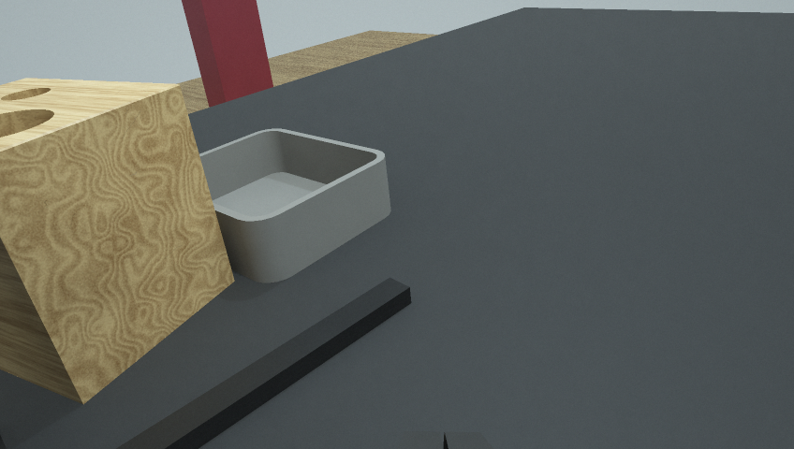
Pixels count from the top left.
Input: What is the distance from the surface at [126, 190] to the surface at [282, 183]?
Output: approx. 11.9 centimeters
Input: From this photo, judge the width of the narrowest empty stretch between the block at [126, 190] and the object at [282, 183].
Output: approx. 0.4 centimeters
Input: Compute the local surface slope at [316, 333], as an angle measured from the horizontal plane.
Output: approx. 0 degrees
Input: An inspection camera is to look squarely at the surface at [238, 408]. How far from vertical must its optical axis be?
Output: approx. 90 degrees
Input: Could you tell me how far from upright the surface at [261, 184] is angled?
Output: approx. 89 degrees
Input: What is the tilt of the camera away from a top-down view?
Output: approx. 62 degrees
